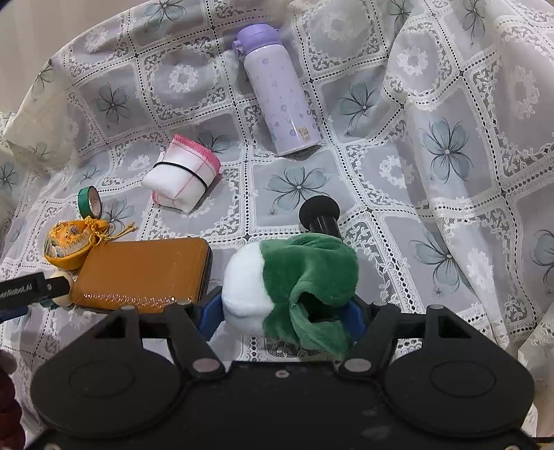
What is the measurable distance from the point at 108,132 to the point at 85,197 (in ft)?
0.497

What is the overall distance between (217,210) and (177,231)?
0.051 metres

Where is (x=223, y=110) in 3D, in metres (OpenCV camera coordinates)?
(-0.086, -0.171, 0.337)

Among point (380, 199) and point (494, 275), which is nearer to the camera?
point (494, 275)

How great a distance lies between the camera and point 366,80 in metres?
0.308

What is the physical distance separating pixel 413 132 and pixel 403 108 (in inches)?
1.47

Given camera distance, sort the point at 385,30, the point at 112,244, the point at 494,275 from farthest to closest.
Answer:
the point at 385,30 > the point at 112,244 > the point at 494,275

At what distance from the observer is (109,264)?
0.214 meters

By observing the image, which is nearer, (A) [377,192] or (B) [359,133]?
(A) [377,192]

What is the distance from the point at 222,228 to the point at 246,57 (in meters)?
0.222

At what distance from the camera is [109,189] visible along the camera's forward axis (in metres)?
0.331

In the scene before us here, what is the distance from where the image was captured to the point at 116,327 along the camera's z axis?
0.234 ft

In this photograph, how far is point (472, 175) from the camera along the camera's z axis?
0.204m

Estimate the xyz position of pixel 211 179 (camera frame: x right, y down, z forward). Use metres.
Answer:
(-0.085, -0.059, 0.293)

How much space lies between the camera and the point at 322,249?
118mm

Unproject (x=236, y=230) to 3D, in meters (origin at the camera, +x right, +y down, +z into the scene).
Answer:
(-0.047, 0.000, 0.257)

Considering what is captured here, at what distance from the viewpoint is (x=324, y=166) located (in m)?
0.307

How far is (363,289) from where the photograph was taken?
19.5 centimetres

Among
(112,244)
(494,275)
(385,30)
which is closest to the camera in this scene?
(494,275)

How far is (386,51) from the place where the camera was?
0.911 feet

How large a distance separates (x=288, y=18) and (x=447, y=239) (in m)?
0.350

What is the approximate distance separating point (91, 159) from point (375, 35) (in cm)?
51.9
